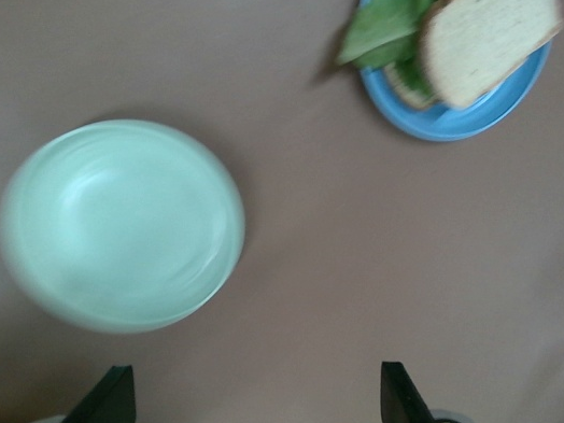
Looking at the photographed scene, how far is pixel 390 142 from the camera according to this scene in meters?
0.437

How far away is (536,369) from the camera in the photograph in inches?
23.10

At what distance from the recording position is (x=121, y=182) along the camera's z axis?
15.16 inches

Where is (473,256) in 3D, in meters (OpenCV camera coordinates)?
(0.232, 0.055, 0.502)

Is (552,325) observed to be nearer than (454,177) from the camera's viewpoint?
No

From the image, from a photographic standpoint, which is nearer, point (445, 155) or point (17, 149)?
point (17, 149)

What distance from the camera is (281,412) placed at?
515 mm

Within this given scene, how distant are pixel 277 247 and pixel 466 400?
1.228 ft

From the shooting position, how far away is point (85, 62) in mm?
356

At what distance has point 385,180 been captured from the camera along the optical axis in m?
0.448

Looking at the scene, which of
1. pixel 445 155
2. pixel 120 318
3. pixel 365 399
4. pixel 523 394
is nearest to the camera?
pixel 120 318

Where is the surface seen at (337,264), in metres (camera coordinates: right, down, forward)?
(0.062, 0.059, 0.467)

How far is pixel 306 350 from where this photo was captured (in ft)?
1.619

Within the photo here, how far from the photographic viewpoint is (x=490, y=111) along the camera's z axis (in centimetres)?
43.0

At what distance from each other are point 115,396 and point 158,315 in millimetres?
301

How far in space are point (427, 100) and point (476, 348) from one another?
0.343m

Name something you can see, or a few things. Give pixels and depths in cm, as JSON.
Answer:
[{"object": "blue plate", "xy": [477, 120], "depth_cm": 43.1}, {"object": "mint-green plate", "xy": [123, 222], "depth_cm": 39.7}]

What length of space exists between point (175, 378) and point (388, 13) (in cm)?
43.4
